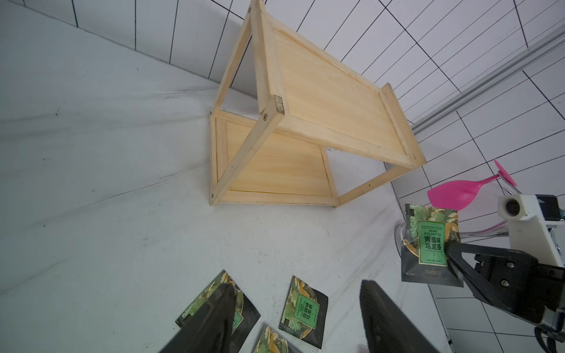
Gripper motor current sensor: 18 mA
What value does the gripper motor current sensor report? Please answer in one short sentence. The gripper motor current sensor reports 18 mA.
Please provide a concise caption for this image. Robotic workspace with wooden rack and packets
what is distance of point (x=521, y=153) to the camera roughly 0.544 m
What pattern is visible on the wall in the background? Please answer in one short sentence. The wall displays a grid of thin dark lines on a pale surface.
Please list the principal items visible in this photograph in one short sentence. A wooden rack, several dark packets with green labels, a pink spoon-like object and a robotic arm are visible.
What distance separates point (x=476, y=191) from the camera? roughly 0.517 m
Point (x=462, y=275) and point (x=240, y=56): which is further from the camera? point (x=240, y=56)
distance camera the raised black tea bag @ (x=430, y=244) roughly 0.239 m
